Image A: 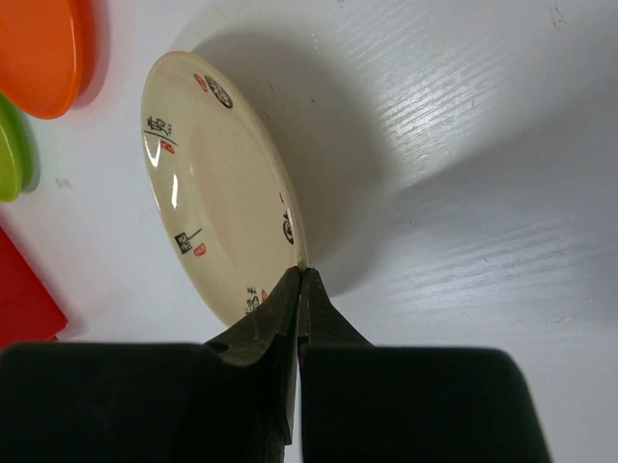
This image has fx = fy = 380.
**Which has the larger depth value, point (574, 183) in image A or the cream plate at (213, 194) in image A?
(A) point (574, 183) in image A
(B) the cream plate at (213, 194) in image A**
(B)

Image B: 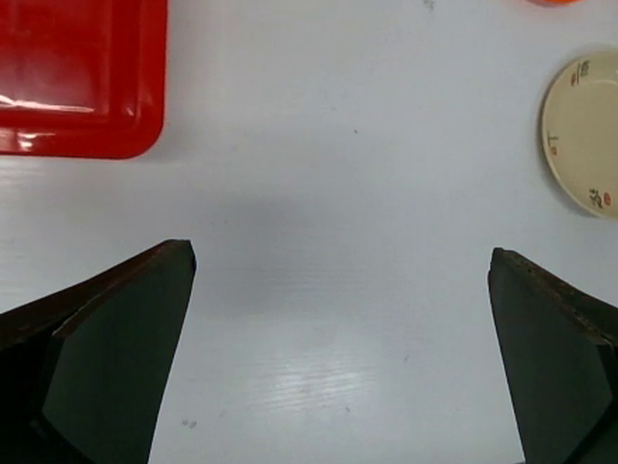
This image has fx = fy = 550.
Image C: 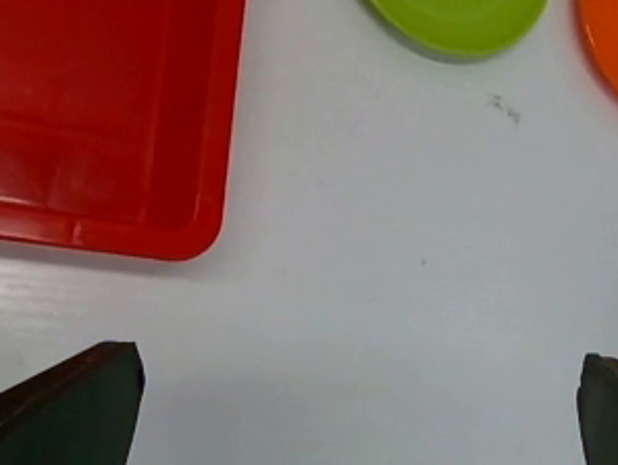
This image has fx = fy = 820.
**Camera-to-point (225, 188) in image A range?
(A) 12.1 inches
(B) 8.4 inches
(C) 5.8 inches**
(B)

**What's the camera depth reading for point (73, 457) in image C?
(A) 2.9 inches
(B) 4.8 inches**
(B)

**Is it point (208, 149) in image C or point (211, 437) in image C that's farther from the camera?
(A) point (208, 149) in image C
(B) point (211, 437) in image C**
(B)

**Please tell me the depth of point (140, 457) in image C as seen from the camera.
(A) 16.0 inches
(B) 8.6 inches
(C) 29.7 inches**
(A)

